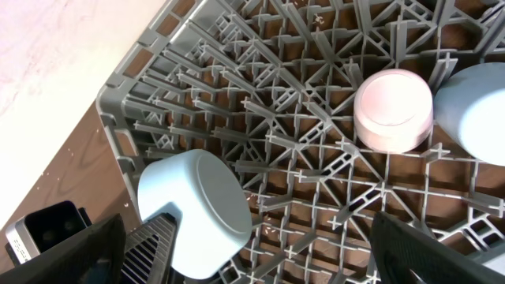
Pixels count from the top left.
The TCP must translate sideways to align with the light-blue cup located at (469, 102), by 16.0 cm right.
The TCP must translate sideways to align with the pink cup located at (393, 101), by 11.5 cm right.
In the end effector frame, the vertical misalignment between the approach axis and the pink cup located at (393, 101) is 1.5 cm up.
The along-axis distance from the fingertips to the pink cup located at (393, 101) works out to 12.9 cm.
